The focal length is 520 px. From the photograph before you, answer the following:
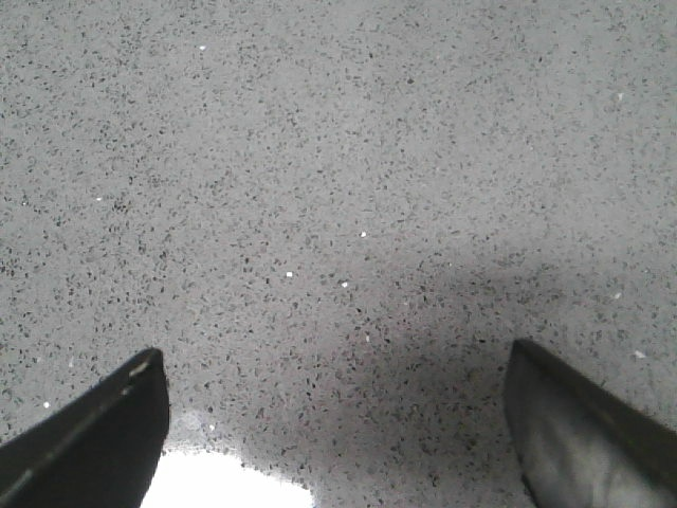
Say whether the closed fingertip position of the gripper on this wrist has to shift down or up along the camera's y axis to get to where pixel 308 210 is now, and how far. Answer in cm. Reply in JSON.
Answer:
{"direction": "up", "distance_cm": 4.8}

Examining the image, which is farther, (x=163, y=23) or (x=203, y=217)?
(x=163, y=23)

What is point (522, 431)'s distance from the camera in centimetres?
10.7

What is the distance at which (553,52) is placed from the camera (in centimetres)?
29.6

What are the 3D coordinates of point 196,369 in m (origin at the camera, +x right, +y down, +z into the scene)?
(-0.066, 0.061, 0.248)

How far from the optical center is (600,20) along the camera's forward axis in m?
0.30

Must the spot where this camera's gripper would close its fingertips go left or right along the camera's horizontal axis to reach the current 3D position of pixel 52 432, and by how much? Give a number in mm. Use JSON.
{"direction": "left", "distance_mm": 45}

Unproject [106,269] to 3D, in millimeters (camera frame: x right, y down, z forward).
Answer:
(-114, 14, 262)

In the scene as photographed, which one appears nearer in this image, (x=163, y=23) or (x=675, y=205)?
(x=675, y=205)

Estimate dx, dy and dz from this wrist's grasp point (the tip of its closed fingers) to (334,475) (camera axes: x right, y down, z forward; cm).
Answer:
(-0.3, 7.3, 11.8)

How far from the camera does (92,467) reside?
0.08m

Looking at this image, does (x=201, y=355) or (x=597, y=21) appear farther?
(x=597, y=21)

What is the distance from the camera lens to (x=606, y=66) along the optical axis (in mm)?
293

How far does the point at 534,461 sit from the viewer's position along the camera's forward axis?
0.334ft

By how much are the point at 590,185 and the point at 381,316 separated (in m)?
0.13

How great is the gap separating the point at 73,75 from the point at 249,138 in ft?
0.35

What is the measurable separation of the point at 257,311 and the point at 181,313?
1.46 inches

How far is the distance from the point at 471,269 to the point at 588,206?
0.231 ft

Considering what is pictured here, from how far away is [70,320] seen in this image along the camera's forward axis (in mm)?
255

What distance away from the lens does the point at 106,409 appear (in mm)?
85

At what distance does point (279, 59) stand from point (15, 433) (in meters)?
0.23

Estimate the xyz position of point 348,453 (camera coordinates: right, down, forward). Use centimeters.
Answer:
(0.6, 9.6, 23.7)

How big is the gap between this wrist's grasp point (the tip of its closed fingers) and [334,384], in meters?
0.13

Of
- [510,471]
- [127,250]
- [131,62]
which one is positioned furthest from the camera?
[131,62]

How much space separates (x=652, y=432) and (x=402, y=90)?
23.9 centimetres

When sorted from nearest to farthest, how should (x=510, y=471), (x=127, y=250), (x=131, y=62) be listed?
(x=510, y=471), (x=127, y=250), (x=131, y=62)

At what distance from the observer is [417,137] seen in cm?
28.1
